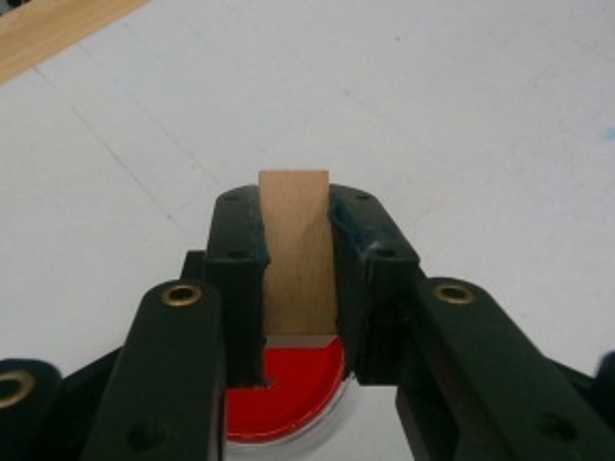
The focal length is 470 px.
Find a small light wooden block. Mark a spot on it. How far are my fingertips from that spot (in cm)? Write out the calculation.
Where the fingertips would meet: pixel (289, 236), depth ≈ 10.8 cm
Small light wooden block: pixel (297, 282), depth ≈ 10.2 cm
Forward = object depth - fingertip depth = 10.2 - 10.8 = -0.6 cm
Right of the fingertips ≈ 0.2 cm
Down from the fingertips ≈ 1.0 cm
Distance = √(forward² + right² + down²) = √((-0.6)² + 0.2² + 1.0²) = 1.2 cm
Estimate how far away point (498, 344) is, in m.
0.066
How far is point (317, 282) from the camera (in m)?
0.102
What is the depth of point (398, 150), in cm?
23.8
